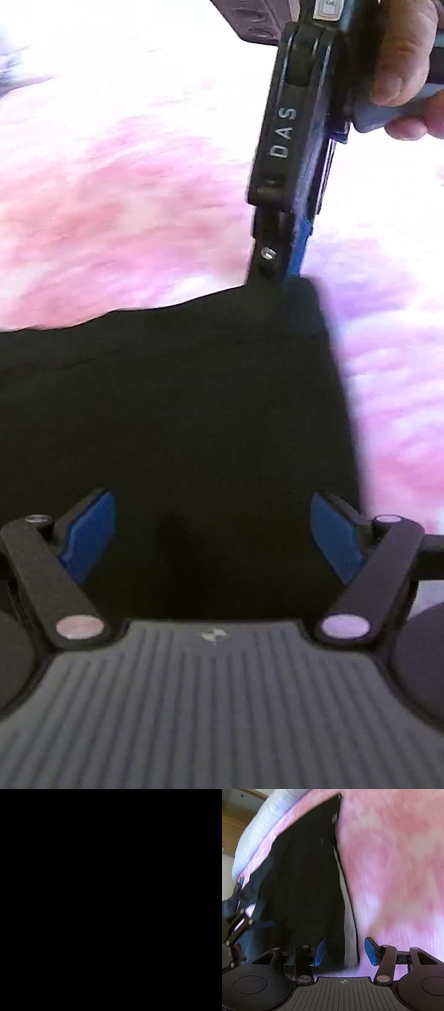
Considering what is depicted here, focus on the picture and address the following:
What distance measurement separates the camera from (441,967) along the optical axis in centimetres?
5.0

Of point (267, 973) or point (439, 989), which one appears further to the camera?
point (267, 973)

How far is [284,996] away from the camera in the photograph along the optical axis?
0.042m

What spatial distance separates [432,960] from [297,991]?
0.081 meters

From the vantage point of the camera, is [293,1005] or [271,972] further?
[271,972]

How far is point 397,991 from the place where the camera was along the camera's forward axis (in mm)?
44

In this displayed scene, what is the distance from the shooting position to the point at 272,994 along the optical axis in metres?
0.042

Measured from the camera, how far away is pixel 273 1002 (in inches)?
1.47

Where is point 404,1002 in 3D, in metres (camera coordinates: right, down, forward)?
(0.027, 0.040, 0.036)

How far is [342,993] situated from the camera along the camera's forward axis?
0.152 feet

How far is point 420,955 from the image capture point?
0.073 metres

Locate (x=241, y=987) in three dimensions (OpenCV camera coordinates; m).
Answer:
(-0.044, 0.039, 0.041)

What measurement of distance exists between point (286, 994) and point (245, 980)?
2.5 centimetres

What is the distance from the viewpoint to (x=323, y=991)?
48mm

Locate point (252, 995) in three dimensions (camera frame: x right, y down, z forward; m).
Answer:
(-0.036, 0.039, 0.039)

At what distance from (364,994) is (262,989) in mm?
45

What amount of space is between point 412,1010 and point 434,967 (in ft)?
0.121

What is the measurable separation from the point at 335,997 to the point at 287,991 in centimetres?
2.1

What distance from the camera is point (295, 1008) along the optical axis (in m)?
0.036
